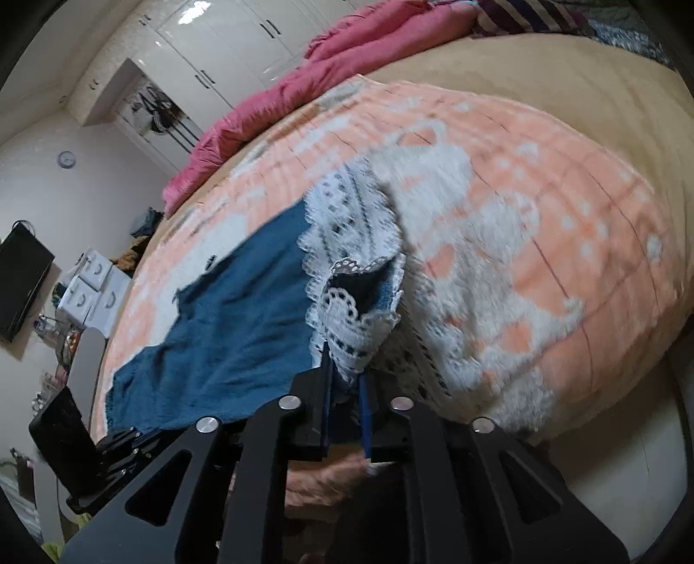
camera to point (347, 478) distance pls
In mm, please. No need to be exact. Depth: 132 mm.
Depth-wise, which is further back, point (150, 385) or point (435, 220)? Point (150, 385) is deeper.
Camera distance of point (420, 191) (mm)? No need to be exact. Depth: 202 mm.
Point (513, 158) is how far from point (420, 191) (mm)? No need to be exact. Approximately 87 mm.
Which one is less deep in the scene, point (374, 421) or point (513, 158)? It's point (374, 421).
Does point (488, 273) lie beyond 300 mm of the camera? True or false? False.
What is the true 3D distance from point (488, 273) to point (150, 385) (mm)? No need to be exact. 392 mm
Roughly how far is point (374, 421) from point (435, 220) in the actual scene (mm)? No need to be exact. The distance is about 142 mm.
